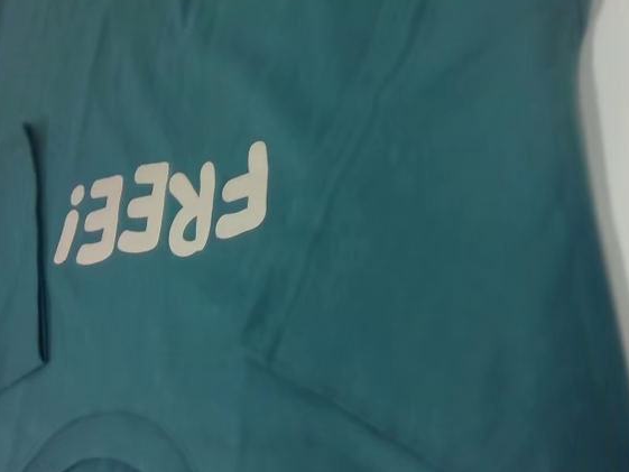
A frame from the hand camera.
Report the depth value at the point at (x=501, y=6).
280 millimetres.

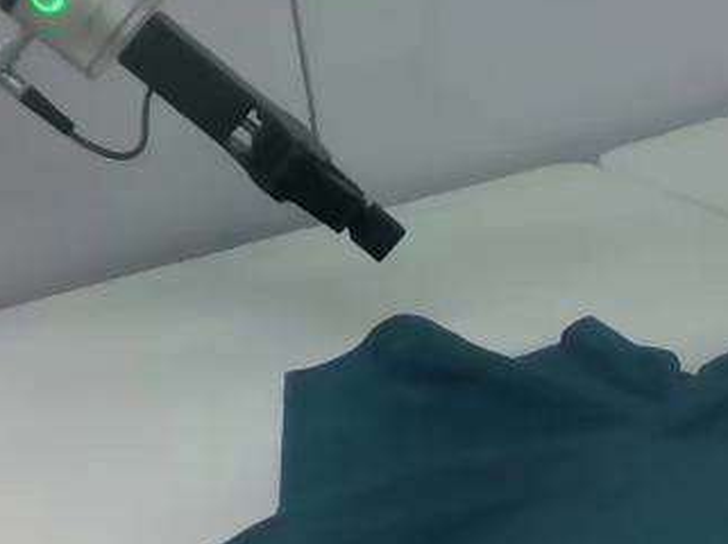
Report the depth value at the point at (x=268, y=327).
737 millimetres.

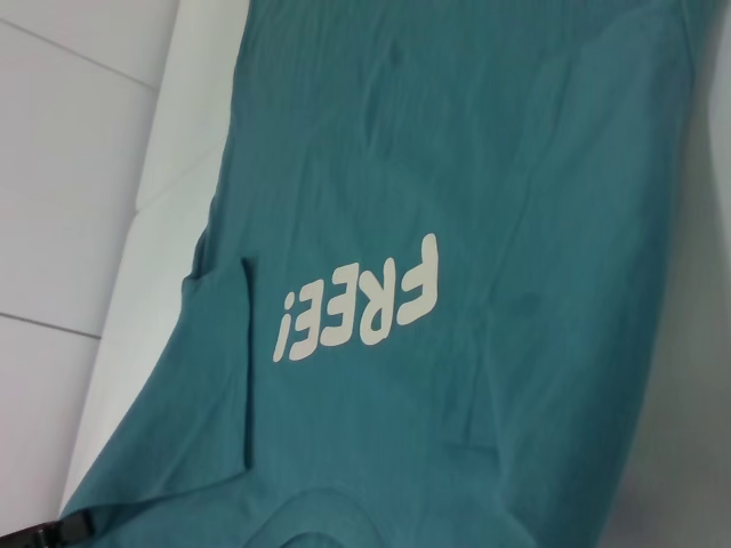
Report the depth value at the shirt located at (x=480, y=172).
361 millimetres.

